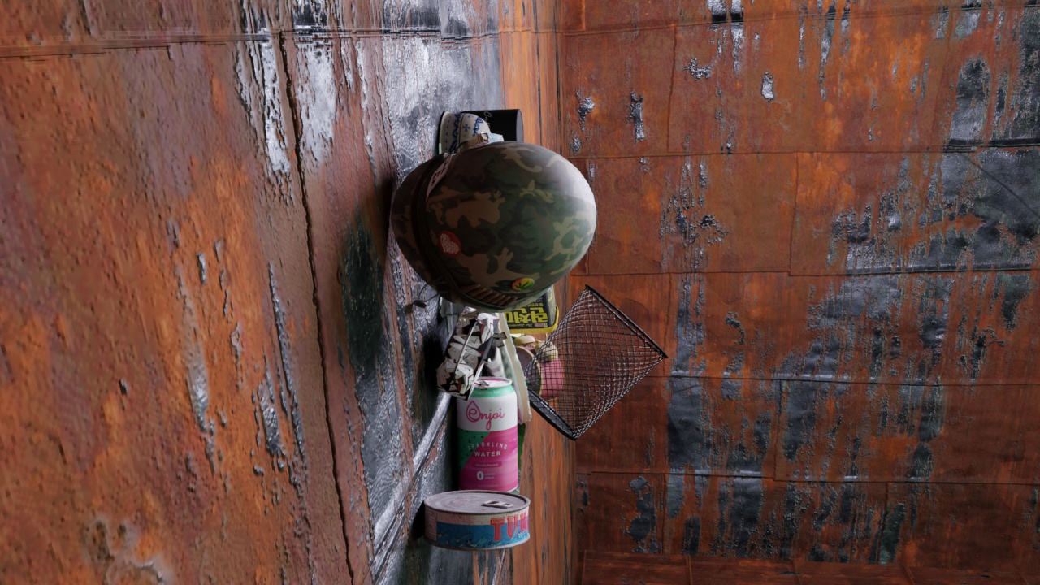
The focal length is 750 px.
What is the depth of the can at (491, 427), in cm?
109.1
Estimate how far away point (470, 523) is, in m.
0.890
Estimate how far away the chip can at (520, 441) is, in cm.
129.8
